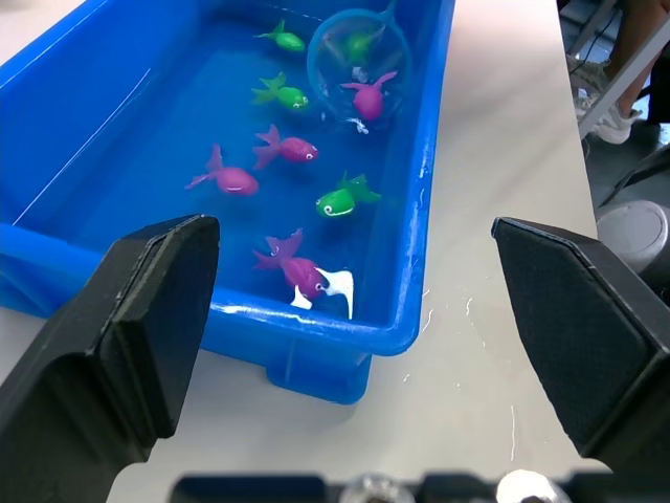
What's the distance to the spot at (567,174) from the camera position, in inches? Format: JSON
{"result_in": 13.0}
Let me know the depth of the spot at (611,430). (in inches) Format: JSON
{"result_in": 2.5}
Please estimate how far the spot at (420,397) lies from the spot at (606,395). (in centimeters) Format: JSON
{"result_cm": 14.7}
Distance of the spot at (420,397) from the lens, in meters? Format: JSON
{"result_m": 0.201}
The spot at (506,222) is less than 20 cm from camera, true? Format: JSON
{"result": true}
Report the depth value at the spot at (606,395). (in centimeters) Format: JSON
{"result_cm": 6.3}
